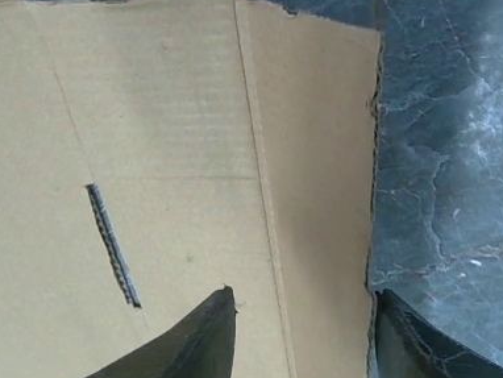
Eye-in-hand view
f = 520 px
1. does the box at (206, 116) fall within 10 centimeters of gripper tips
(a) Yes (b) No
a
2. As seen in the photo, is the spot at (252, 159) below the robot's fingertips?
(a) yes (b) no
b
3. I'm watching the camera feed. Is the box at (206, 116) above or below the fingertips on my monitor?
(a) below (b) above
b
